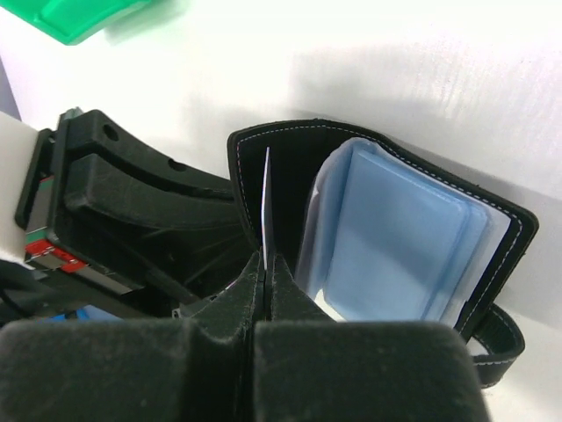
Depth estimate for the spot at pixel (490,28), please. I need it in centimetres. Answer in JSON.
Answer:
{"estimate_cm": 11.6}
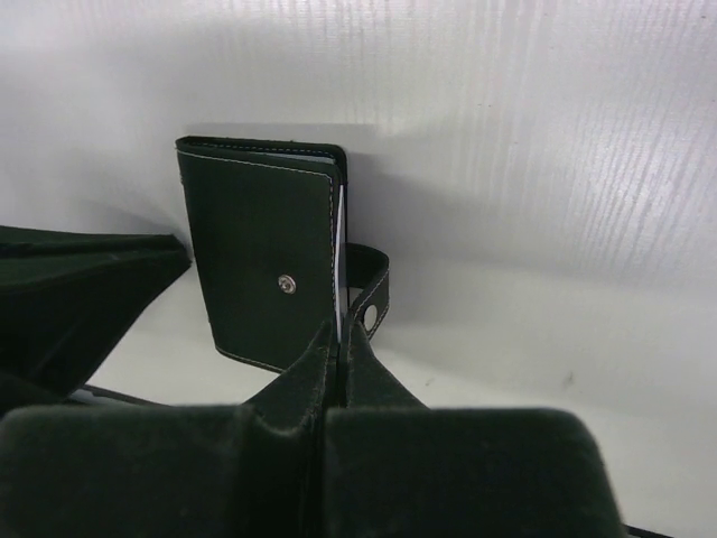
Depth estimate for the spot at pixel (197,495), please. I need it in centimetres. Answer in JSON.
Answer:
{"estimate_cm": 3.0}
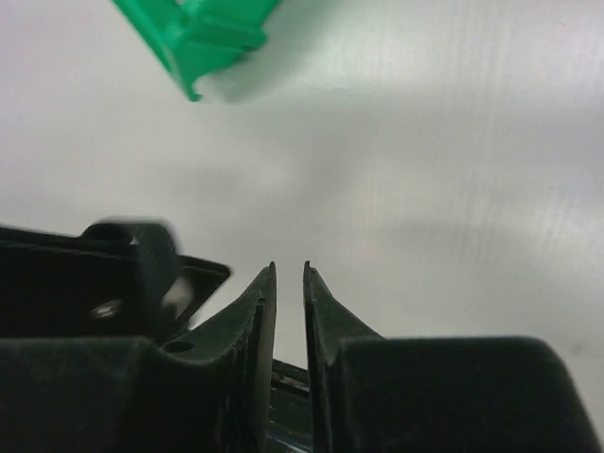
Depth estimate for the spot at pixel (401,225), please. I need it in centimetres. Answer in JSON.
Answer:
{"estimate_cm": 24.7}
